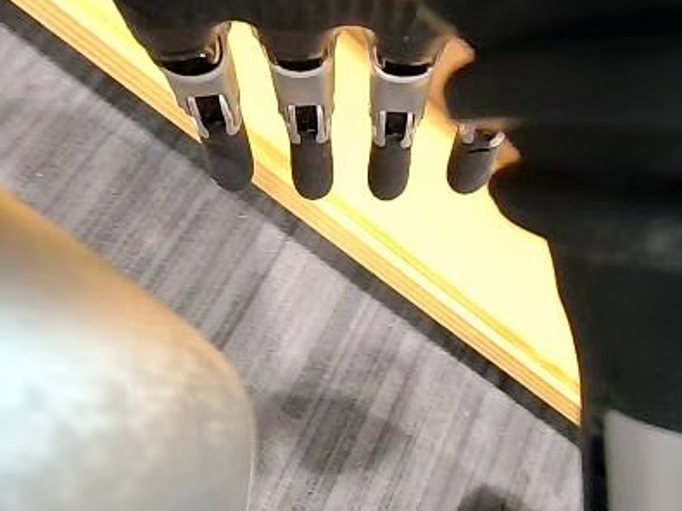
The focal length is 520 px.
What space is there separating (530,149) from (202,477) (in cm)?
7.0

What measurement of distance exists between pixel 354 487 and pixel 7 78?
0.552 meters

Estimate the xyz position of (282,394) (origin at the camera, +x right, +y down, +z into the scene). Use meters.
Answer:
(-0.064, 0.154, 0.572)

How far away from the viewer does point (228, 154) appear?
15.4 cm

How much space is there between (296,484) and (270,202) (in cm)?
31.3

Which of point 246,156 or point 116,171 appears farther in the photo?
point 116,171

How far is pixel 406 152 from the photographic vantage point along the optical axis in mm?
152

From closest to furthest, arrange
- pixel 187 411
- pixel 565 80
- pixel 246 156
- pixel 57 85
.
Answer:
pixel 565 80 → pixel 187 411 → pixel 246 156 → pixel 57 85

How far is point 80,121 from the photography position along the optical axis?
532 millimetres

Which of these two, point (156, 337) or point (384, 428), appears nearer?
point (156, 337)

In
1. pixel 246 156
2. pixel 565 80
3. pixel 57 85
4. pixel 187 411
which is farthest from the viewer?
pixel 57 85

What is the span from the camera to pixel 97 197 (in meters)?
0.528

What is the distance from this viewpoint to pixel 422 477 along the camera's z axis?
0.627 meters

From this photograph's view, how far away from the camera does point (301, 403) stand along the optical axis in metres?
0.579

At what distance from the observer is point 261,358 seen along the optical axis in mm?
568

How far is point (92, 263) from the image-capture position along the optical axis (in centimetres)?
8.7

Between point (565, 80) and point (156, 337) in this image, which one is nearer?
point (565, 80)

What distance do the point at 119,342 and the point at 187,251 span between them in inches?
19.43

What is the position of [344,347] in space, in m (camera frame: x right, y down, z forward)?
(0.005, 0.109, 0.608)

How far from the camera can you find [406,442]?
62.3 centimetres

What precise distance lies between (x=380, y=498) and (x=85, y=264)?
0.594 m

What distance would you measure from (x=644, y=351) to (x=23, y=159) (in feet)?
1.873

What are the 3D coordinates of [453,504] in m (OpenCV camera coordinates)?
(0.142, 0.315, 0.640)
